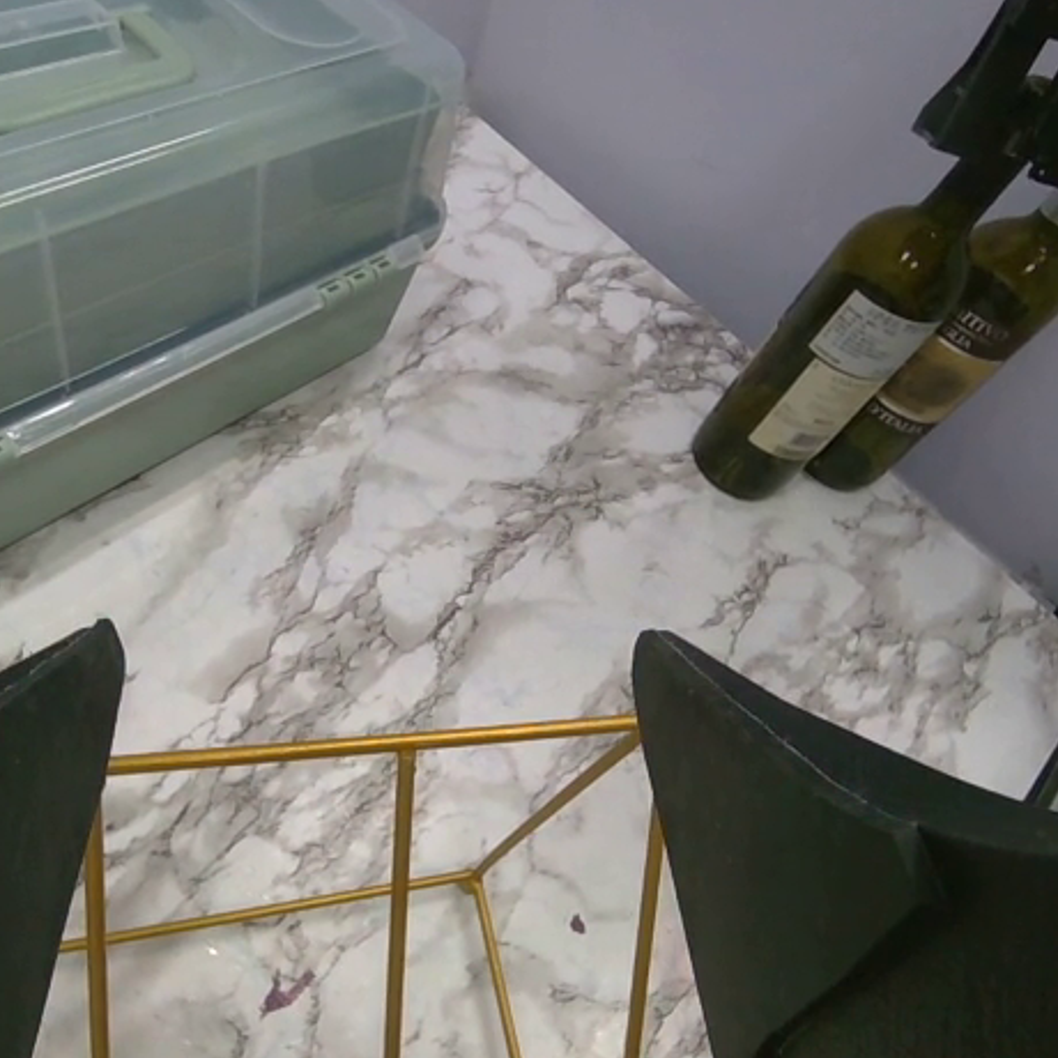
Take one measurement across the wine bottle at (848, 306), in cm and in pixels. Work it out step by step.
Actual span ~ 7.0 cm
Edges: (813, 279), (909, 355)
Span in the image = sqrt((909 - 813)**2 + (355 - 279)**2) = 122 px
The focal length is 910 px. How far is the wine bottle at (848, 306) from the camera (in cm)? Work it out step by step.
Distance from the camera = focal length * actual span / span in the image = 910 * 7.0 / 122 = 52.2 cm
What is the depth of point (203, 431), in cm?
54.0
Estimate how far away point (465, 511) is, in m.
0.573
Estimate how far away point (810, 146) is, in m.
0.680
